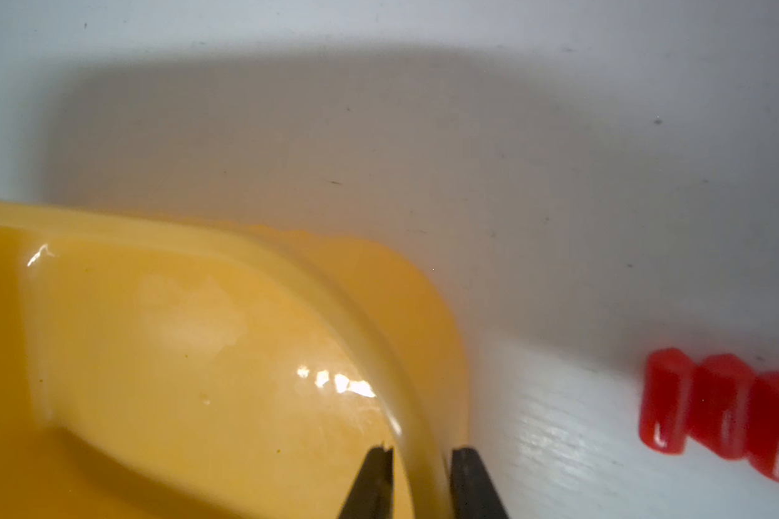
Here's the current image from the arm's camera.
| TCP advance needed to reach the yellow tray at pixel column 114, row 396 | 0.076 m |
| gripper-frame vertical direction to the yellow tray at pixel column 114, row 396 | down |
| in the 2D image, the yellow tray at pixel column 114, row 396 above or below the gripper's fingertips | above |
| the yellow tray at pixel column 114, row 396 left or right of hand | left |
